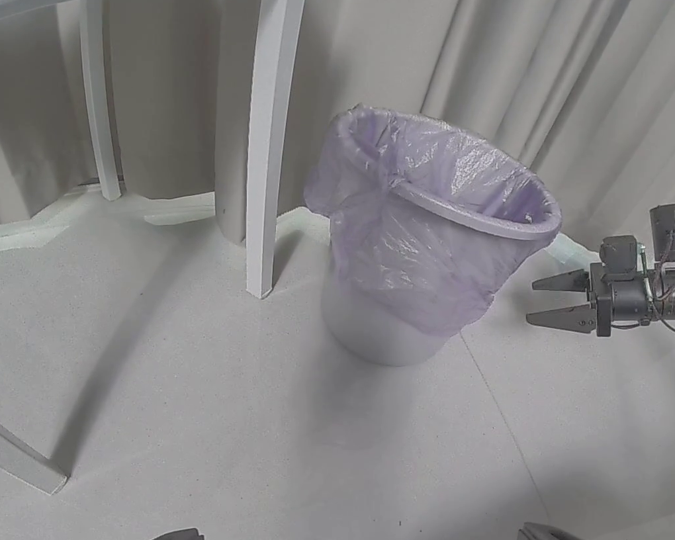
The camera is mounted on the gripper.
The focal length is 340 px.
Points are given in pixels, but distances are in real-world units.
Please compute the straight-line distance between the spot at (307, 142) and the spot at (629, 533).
0.734 m
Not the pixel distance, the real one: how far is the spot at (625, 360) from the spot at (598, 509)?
0.367 m
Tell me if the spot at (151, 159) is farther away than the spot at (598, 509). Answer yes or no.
yes
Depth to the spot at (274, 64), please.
0.278 m
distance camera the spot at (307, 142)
0.530 m
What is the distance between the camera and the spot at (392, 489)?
0.297 m
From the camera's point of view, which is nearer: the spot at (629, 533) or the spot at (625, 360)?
the spot at (629, 533)
